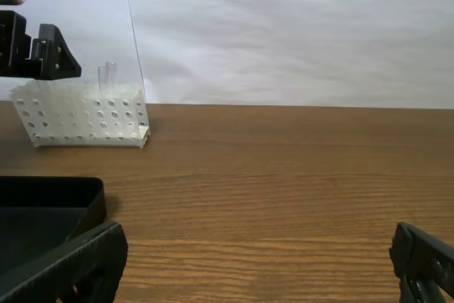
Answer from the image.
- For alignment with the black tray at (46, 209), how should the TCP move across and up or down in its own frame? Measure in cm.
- It's 26.0 cm to the left and 14.2 cm down.
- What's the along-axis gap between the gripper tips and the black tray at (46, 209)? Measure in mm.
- It's 182 mm.
